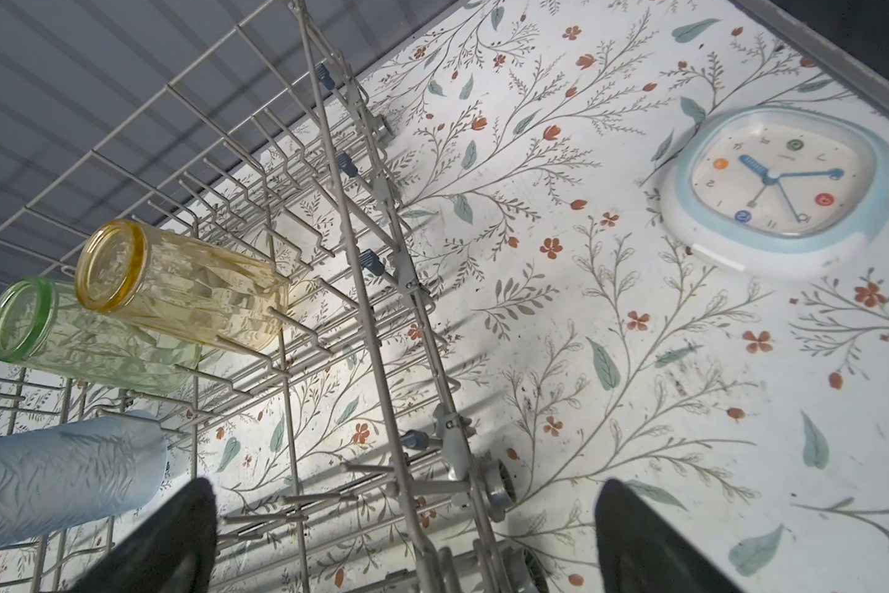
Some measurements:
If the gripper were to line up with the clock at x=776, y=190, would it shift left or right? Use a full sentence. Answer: To reach the clock at x=776, y=190, the hand has to go right.
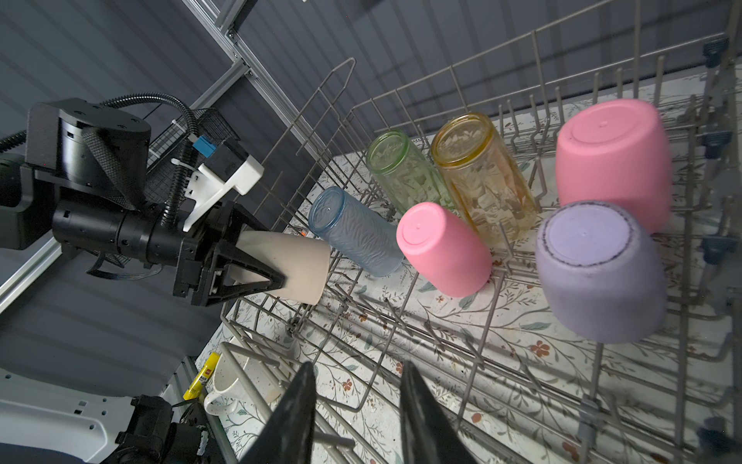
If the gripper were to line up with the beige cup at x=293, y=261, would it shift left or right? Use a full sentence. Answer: To reach the beige cup at x=293, y=261, the hand has to go left.
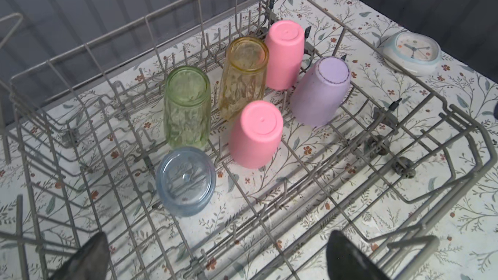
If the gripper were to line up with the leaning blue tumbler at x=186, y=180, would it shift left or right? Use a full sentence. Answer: To reach the leaning blue tumbler at x=186, y=180, the hand has to go left.
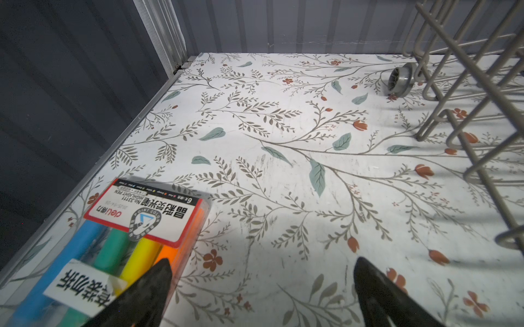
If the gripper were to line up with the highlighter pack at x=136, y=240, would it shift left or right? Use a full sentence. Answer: To reach the highlighter pack at x=136, y=240, the hand has to go left.
